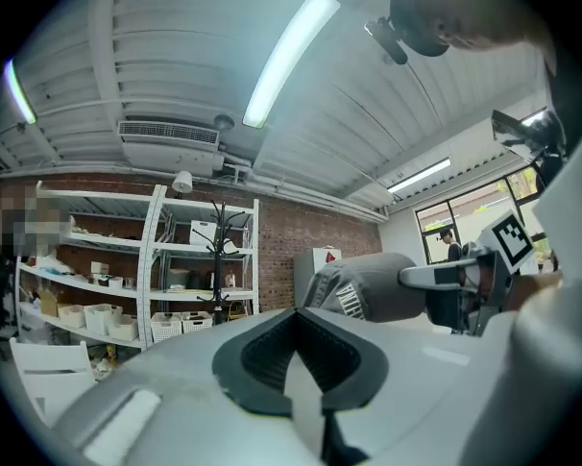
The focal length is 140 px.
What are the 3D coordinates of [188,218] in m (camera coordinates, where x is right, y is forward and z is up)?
(-1.214, 1.506, 0.173)

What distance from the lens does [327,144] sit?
1.769m

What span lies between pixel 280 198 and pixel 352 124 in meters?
1.553

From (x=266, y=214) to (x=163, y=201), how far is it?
4.669 feet

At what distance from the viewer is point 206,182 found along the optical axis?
5.846 feet

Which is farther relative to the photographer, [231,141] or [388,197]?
[388,197]

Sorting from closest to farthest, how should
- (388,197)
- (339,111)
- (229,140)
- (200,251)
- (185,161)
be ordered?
1. (200,251)
2. (339,111)
3. (185,161)
4. (229,140)
5. (388,197)

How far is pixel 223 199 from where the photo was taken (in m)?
1.969

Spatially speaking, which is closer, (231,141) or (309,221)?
(231,141)

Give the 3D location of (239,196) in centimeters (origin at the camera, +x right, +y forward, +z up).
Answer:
(-78.4, 210.9, 56.0)

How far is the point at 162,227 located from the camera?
1452mm

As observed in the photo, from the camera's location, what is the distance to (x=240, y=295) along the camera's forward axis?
1141 mm

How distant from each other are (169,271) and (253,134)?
1.886 m

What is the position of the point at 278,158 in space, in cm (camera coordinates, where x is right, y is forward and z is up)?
(-19.0, 201.0, 111.7)

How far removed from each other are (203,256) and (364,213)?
3.234 meters

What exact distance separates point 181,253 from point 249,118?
5.159 feet

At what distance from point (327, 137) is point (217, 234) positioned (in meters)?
1.910

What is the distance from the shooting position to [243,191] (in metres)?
2.160

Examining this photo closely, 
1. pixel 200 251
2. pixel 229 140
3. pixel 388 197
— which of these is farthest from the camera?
pixel 388 197

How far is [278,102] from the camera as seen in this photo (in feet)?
3.854

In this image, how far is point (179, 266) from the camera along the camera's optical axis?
144.6cm

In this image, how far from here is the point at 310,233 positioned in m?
2.548
